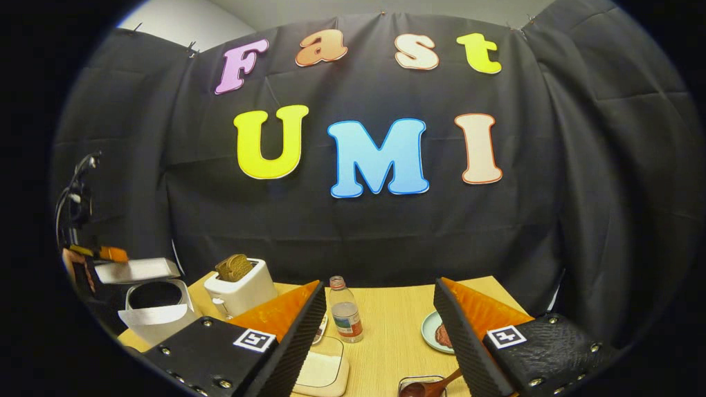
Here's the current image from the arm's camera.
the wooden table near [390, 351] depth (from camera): 39.5 cm
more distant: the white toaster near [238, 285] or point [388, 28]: Point [388, 28]
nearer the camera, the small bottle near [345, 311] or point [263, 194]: The small bottle near [345, 311]
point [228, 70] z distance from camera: 73.1 cm
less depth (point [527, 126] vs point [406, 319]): Point [406, 319]
